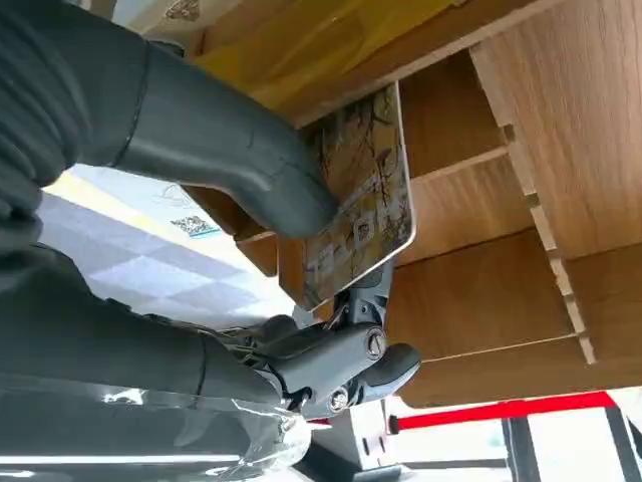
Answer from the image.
> What's the camera's distance to the spot at pixel (362,415)? Answer in a sentence.
It's about 131.8 centimeters away.
> Distance of the spot at pixel (512,223) from the lens? Tell me briefly.
21.3 centimeters from the camera.
> Which is further off, the spot at pixel (403,323) or the spot at pixel (193,21)? Answer in a sentence.
The spot at pixel (403,323) is further away.
> Where along the depth axis is the spot at pixel (552,463), counting from the camera? Answer in a sentence.
The camera is 288.6 centimeters from the spot at pixel (552,463).
